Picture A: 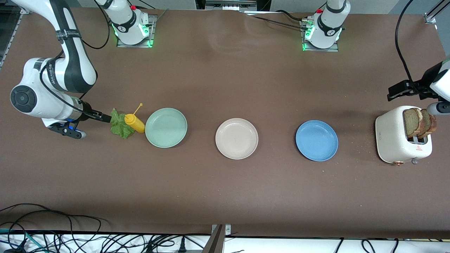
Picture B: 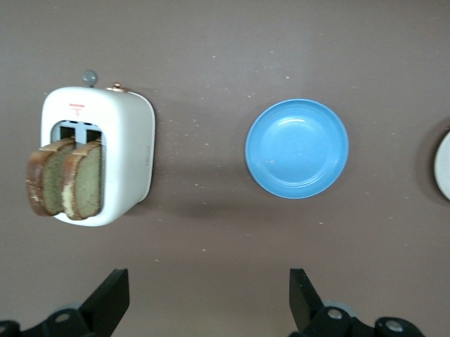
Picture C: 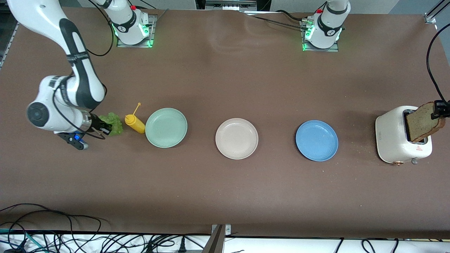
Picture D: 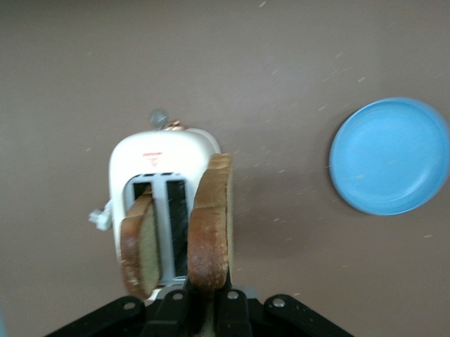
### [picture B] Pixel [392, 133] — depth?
21.4in

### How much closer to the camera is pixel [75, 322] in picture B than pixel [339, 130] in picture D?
14.7in

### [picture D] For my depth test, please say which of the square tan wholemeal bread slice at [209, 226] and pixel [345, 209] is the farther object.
pixel [345, 209]

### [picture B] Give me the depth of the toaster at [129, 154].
17.4in

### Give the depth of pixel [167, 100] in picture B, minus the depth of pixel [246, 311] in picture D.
17.6in

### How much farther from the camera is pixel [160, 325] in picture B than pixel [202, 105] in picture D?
7.7in

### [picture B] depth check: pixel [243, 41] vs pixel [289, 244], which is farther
pixel [289, 244]

